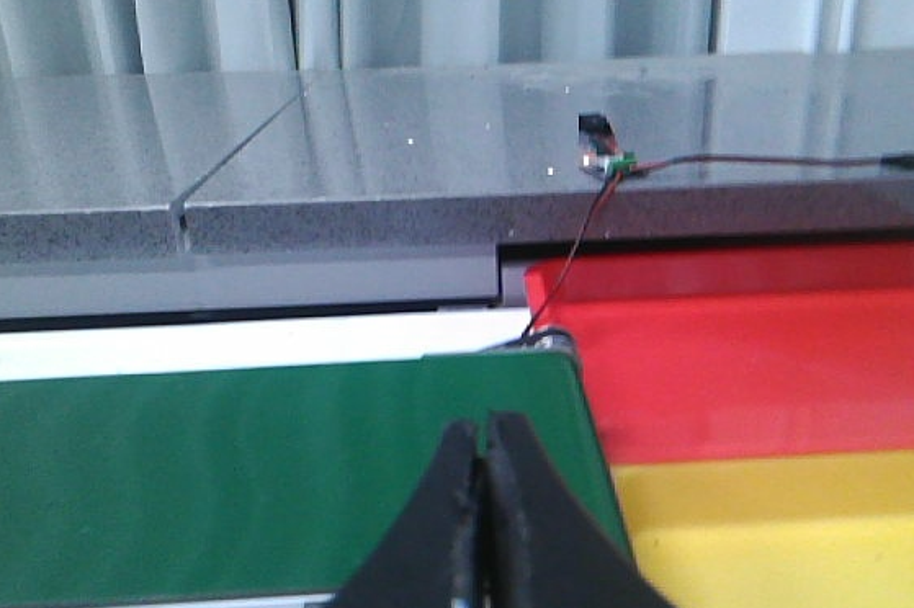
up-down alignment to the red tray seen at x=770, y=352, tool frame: 16.5 cm down
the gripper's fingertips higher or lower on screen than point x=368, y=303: lower
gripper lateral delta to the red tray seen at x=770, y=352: 18.6 cm right
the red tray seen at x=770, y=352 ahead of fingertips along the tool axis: 36.1 cm
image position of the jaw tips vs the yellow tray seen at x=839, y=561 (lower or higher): higher
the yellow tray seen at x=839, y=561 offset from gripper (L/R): 15.3 cm right
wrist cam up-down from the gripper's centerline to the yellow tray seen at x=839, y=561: 17.1 cm down
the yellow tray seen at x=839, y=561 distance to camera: 34.6 cm
